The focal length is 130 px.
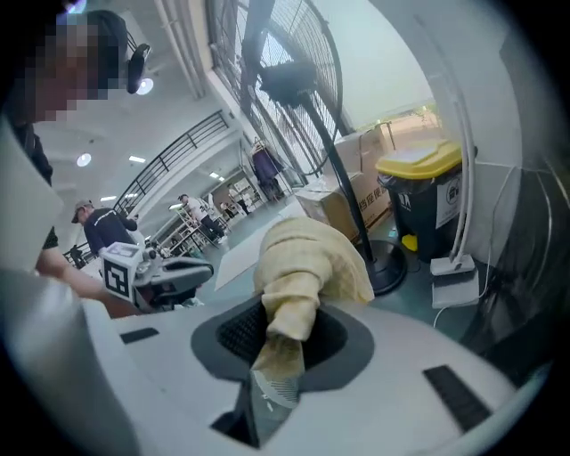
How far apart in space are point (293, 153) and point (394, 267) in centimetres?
256.9

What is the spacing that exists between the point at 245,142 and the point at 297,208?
307.4cm

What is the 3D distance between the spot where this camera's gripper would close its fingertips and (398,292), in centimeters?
74.9

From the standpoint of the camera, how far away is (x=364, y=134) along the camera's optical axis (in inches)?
26.85

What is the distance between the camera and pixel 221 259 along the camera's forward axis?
7.537 ft

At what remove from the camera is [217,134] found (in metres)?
3.687

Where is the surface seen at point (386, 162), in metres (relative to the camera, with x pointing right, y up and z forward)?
(0.485, 0.290, 0.490)

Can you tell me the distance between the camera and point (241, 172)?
5279 mm

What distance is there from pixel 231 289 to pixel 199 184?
531.4 centimetres

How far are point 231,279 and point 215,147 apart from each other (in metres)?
4.160

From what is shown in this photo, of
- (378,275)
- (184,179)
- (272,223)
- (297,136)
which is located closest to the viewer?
(378,275)

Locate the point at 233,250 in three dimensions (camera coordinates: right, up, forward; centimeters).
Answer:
(-87.2, -46.3, 231.2)

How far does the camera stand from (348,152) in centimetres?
81.0

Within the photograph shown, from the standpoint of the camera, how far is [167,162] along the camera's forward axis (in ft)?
11.387

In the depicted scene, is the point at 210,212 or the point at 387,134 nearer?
the point at 387,134

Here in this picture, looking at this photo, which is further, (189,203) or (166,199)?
(166,199)

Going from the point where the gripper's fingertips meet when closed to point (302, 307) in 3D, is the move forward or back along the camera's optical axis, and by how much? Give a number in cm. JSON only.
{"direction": "back", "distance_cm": 2.9}

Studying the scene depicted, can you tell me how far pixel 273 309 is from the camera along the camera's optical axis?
8.4cm

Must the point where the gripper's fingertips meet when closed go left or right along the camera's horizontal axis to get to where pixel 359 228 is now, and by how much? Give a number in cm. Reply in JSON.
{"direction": "right", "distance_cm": 38.9}

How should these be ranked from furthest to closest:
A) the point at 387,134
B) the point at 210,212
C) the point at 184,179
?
the point at 184,179
the point at 210,212
the point at 387,134

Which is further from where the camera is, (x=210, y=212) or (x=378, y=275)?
(x=210, y=212)

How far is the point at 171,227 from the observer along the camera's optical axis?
447.5cm

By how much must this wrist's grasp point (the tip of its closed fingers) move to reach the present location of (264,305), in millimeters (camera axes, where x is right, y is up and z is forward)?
(-5, -3, -22)

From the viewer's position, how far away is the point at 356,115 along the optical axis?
0.947 m

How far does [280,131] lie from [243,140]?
2.085 metres

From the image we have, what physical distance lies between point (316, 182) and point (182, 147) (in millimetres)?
4886

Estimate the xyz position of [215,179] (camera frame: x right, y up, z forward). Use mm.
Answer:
(-2848, 1948, 5181)
